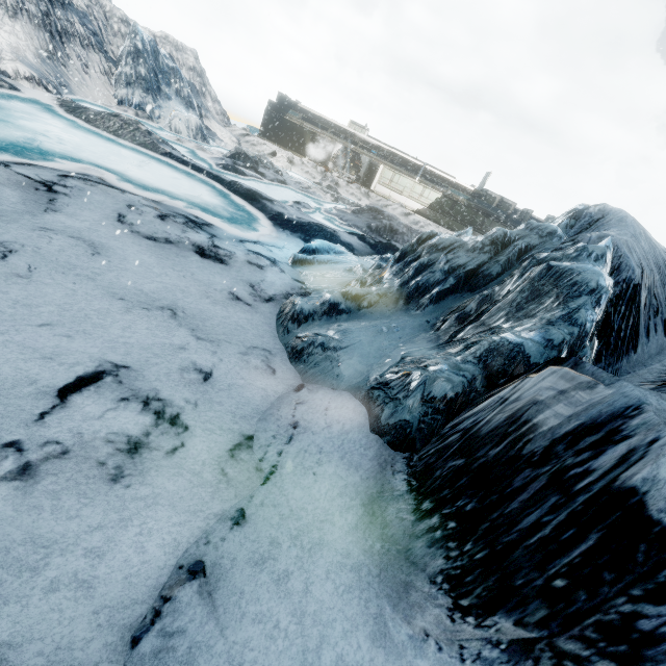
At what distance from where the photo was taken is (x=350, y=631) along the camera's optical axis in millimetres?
2924

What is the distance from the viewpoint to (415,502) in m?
4.03

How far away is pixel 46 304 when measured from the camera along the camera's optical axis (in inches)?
213

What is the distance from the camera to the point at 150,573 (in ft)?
10.1

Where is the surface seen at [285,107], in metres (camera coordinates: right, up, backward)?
(-5.19, 24.67, -36.47)

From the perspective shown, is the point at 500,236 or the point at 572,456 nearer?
the point at 572,456

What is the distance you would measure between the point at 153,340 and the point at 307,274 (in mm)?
5904

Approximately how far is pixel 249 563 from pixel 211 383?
277cm

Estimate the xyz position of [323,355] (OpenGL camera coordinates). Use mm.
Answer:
(-192, -434, -6457)

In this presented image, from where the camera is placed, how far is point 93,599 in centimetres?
279

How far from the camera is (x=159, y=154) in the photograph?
1700 cm

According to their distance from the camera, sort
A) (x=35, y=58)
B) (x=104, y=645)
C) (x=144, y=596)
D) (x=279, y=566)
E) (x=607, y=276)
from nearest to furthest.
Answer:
1. (x=104, y=645)
2. (x=144, y=596)
3. (x=279, y=566)
4. (x=607, y=276)
5. (x=35, y=58)

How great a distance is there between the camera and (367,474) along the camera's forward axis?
451cm

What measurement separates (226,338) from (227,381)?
1289mm

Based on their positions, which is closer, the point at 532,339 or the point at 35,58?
the point at 532,339

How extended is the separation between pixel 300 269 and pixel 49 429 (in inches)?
331

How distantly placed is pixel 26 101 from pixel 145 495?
21897mm

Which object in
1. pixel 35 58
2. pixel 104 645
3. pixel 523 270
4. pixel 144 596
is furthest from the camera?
pixel 35 58

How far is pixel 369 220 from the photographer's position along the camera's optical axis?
2275 cm

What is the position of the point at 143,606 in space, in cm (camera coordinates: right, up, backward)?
(-164, -236, -288)

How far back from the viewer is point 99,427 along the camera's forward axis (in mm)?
3922

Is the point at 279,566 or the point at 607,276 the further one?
the point at 607,276

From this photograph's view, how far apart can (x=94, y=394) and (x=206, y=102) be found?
36874 millimetres
